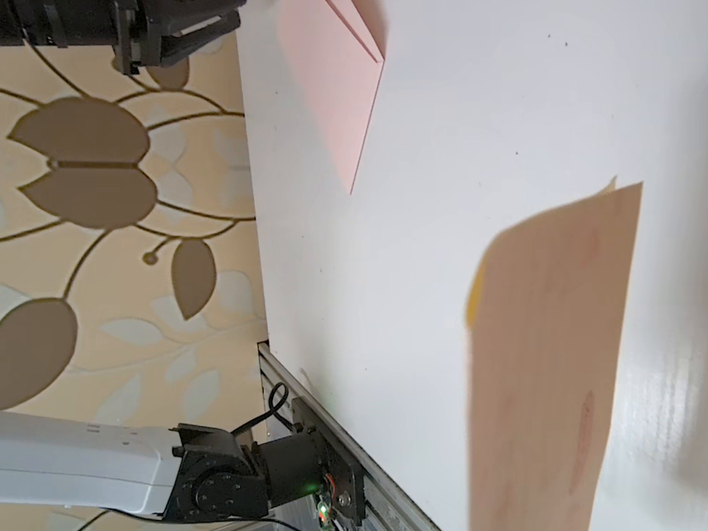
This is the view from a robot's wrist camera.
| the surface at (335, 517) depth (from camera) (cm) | 49.4 |
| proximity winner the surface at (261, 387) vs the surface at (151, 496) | surface at (151, 496) |
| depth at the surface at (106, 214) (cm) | 73.9 |
